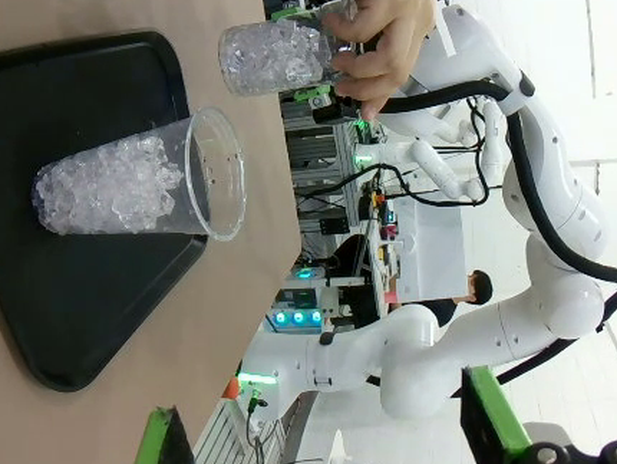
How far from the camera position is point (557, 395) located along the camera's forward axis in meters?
3.35

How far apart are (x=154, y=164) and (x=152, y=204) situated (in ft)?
0.09

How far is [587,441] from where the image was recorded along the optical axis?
9.443ft

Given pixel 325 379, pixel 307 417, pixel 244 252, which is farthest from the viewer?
pixel 307 417

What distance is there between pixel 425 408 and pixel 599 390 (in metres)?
3.17

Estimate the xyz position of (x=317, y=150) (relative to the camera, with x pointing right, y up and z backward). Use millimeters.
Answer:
(54, 486, -3039)

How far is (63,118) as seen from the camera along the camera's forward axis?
390 mm

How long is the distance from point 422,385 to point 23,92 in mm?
752

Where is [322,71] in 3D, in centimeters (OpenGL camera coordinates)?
(1.1, 12.8, -39.9)

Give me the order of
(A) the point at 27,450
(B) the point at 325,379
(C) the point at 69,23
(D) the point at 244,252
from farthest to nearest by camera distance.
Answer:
(B) the point at 325,379 > (D) the point at 244,252 > (C) the point at 69,23 > (A) the point at 27,450

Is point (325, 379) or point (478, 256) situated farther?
point (478, 256)

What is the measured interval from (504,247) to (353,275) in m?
2.07

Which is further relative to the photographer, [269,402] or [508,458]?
[269,402]

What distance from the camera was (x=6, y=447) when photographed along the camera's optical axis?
309mm

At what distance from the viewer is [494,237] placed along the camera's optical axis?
430.7 cm

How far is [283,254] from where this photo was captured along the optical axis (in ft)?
3.11

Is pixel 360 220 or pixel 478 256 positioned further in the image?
pixel 478 256

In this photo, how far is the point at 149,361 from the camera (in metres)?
0.51

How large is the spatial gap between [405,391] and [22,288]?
685 mm

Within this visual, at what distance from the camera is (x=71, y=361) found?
1.272 feet

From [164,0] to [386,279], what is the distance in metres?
2.45

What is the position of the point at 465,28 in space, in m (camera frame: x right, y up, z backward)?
(0.173, 0.228, -0.529)

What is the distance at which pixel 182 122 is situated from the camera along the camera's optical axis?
0.32 meters
